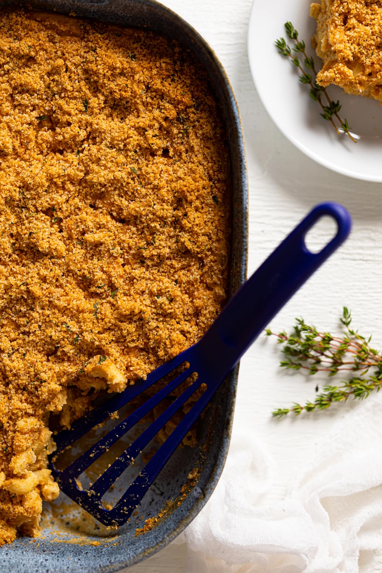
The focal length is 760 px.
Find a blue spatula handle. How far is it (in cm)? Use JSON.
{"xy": [271, 288], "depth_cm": 38.4}
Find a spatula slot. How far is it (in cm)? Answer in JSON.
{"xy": [154, 443], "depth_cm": 50.9}
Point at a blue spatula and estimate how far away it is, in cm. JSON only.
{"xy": [200, 363], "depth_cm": 44.7}
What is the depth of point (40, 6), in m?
0.474
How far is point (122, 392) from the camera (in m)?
0.473
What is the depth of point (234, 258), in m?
0.466
